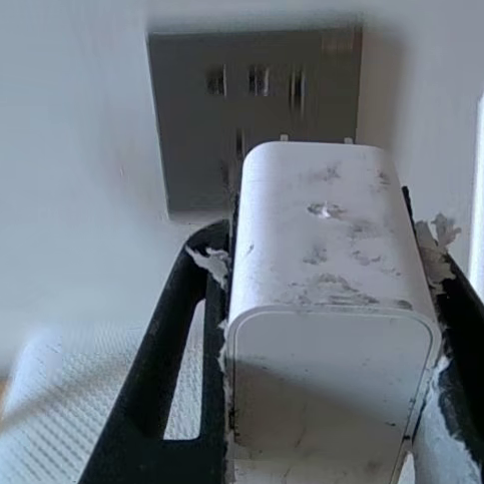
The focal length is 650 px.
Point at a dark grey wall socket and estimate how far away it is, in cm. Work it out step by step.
Pixel: (252, 87)
Opposite edges: (157, 124), (356, 115)
Size in pixels = √((356 − 157)² + (124 − 115)²) = 199 px
Physical size ≈ 8.5 cm
Distance from the camera = focal length × physical size ÷ size in pixels = 650 × 8.5 ÷ 199 = 27.8 cm
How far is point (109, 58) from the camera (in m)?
0.27
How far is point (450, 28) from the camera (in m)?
0.28
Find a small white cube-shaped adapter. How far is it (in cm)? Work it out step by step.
Pixel: (332, 351)
Opposite edges: (227, 333), (439, 342)
Size in pixels = √((439 − 227)² + (342 − 333)²) = 212 px
Physical size ≈ 2.8 cm
Distance from the camera = focal length × physical size ÷ size in pixels = 650 × 2.8 ÷ 212 = 8.6 cm
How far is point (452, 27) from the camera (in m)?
0.28
